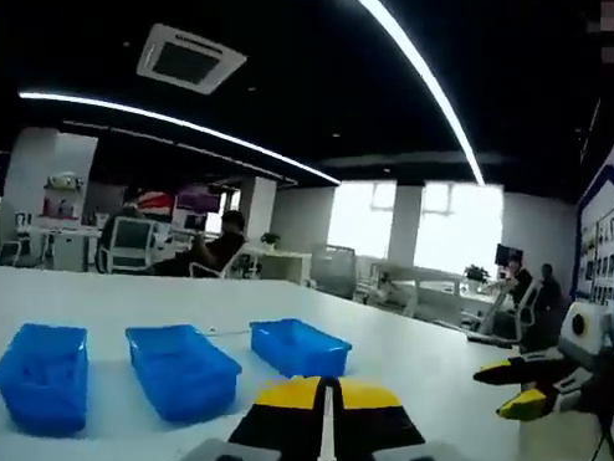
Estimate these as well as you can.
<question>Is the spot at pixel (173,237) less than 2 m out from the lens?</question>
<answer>No.</answer>
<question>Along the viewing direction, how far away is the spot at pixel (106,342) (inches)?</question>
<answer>12.8 in.</answer>
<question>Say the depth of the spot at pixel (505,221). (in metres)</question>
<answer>3.629 m.</answer>
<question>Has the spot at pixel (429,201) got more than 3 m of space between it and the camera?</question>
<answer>Yes.</answer>
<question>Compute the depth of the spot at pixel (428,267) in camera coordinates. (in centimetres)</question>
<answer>438.3 cm.</answer>
